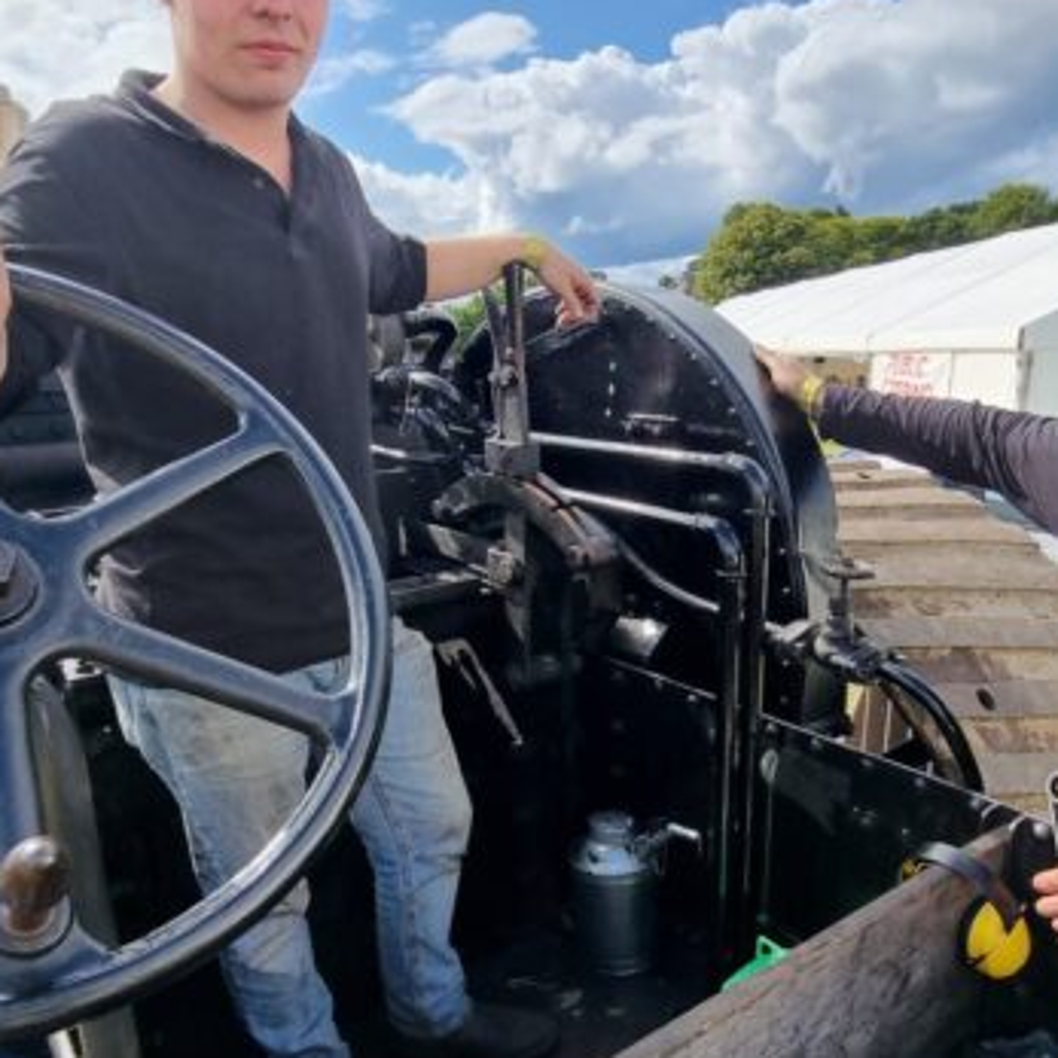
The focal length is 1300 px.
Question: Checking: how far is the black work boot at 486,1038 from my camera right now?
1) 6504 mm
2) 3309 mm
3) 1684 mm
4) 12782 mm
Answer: 3

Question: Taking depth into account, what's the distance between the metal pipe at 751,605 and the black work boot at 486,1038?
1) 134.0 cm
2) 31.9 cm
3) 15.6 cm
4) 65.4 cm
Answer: 4

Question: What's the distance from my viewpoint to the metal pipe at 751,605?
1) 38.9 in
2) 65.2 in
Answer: 2

